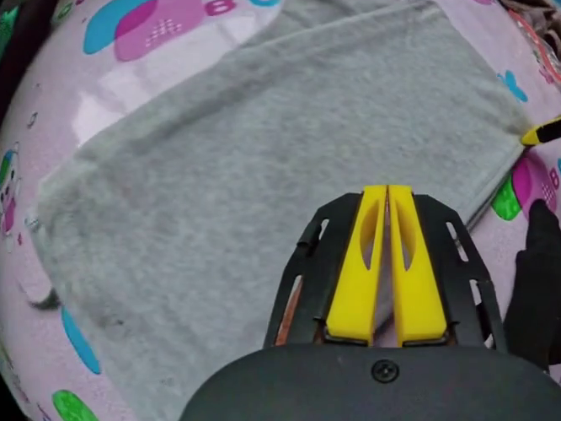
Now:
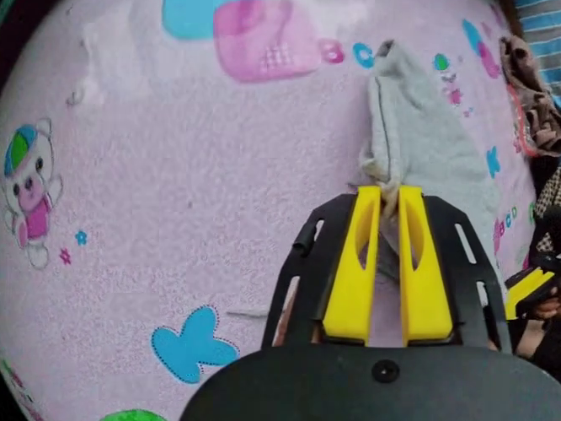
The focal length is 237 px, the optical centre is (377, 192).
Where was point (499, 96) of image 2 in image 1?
[499, 22]
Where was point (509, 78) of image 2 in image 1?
[506, 4]
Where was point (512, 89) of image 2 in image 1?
[515, 14]
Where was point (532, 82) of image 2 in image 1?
out of view
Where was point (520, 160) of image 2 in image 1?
[556, 92]
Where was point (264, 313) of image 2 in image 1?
[136, 306]
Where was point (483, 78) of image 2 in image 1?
[467, 2]
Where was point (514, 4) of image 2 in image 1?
out of view
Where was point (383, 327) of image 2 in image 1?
hidden
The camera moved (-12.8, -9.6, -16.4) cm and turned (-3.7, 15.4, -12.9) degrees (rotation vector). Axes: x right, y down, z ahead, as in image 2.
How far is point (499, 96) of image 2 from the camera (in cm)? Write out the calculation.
In image 1: (499, 22)
Lens distortion: too large to triangulate
Estimated depth ≈ 71.1 cm
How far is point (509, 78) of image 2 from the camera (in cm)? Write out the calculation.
In image 1: (506, 4)
Lens distortion: too large to triangulate
Estimated depth ≈ 76.3 cm
